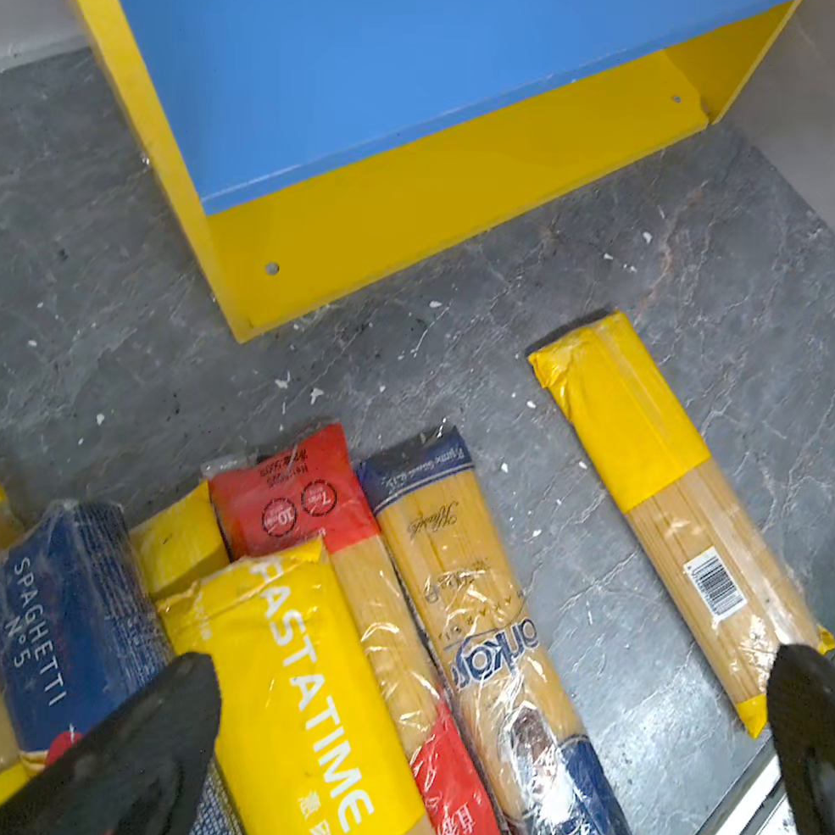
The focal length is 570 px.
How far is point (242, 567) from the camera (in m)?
0.306
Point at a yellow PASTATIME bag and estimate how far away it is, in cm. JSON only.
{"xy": [732, 587], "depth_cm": 37.5}
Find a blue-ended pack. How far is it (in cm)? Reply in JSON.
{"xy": [76, 640], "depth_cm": 26.9}
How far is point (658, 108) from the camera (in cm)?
56.8
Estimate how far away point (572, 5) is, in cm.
39.3
